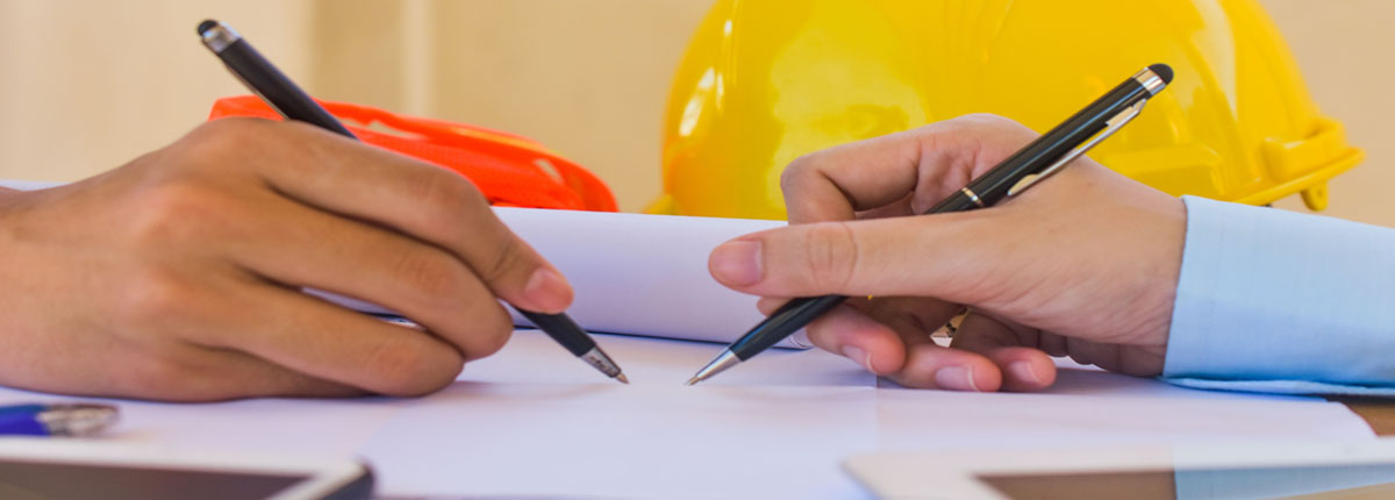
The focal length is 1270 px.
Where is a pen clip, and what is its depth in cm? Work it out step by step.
Location: (1081, 148)
Edges: (1009, 195), (1146, 101)
Size in pixels = sqrt((1146 - 1009)^2 + (195 - 101)^2) = 166 px
Real size: about 3.8 cm
Distance = focal length * real size / size in pixels = 1270 * 3.8 / 166 = 29.1 cm
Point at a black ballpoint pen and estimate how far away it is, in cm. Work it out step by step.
Location: (977, 194)
Edges: (688, 383), (1170, 73)
Size in pixels = sqrt((1170 - 688)^2 + (383 - 73)^2) = 573 px
Real size: about 13.0 cm
Distance = focal length * real size / size in pixels = 1270 * 13.0 / 573 = 28.8 cm
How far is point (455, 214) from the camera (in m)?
0.243
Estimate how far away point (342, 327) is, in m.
0.246
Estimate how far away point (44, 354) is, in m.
0.252
